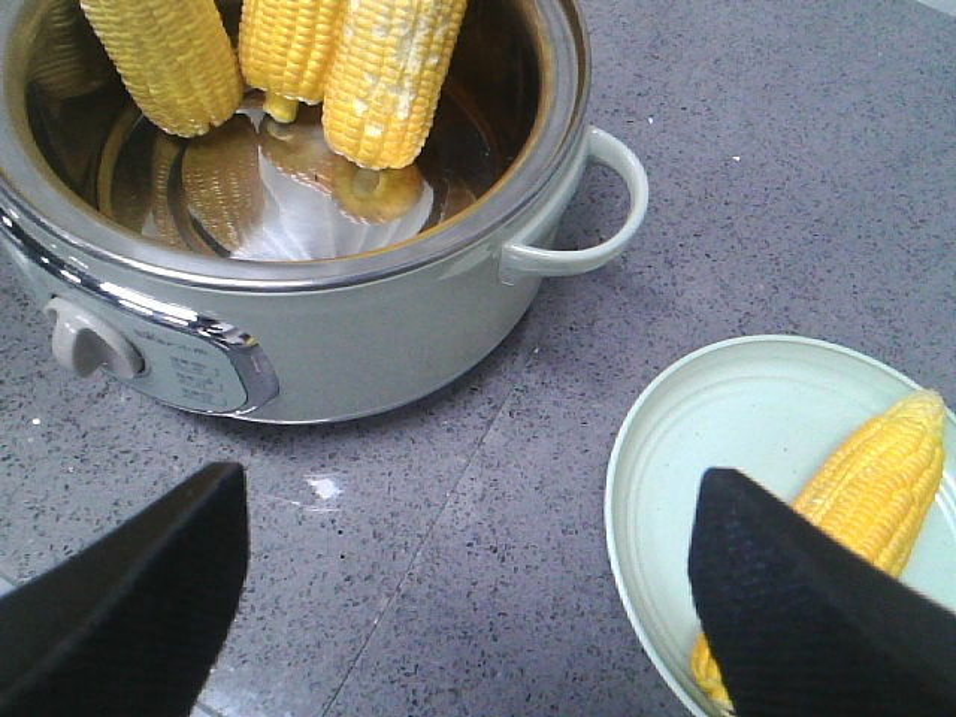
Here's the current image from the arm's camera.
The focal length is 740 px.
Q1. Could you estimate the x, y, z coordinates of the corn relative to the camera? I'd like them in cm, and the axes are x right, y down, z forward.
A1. (16.7, 6.8, 31.9)

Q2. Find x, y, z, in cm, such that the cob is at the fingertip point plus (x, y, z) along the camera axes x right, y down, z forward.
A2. (-8.2, -15.8, 20.2)

